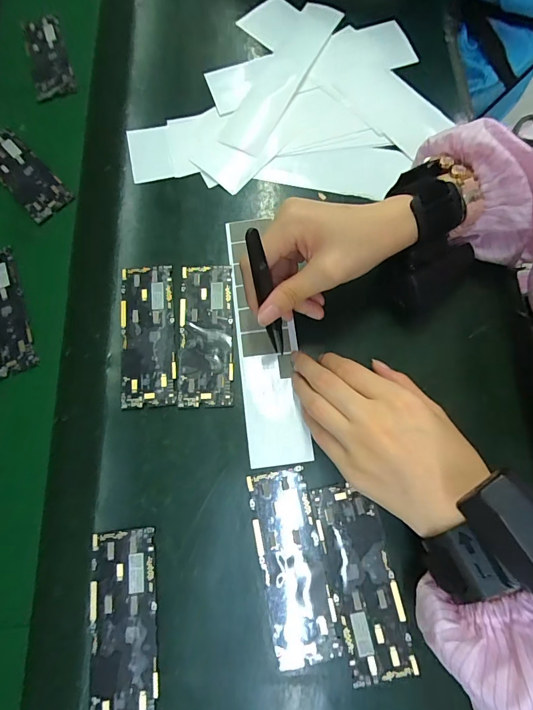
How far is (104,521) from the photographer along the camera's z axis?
280mm

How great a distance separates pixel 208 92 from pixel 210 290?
0.225m

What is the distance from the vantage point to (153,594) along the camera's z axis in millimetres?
269

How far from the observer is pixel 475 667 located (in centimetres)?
19.2

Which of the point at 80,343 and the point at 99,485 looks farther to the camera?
the point at 80,343

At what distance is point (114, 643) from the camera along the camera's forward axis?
258 millimetres

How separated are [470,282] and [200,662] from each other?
35.0cm

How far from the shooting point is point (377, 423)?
0.239m

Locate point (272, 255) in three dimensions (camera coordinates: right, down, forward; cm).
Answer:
(0.4, -6.6, 25.0)

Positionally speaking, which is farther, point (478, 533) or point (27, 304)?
point (27, 304)

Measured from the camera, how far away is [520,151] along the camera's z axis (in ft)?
0.850

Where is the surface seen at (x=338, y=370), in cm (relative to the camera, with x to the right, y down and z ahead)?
(5.1, 1.1, 27.0)

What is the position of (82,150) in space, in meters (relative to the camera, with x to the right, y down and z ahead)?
(-0.180, -0.199, 0.370)

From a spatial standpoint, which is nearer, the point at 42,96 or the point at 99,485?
the point at 99,485

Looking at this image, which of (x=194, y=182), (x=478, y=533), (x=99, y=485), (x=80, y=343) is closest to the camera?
(x=478, y=533)

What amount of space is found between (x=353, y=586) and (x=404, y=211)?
10.32 inches

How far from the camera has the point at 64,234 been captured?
35.3cm

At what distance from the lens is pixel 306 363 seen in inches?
11.34

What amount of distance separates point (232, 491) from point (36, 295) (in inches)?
9.59

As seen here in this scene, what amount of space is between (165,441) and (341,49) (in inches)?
16.97

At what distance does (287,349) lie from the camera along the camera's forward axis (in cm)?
31.8

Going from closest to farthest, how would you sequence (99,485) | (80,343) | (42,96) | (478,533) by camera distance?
(478,533) < (99,485) < (80,343) < (42,96)

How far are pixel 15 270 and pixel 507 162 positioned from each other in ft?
1.328
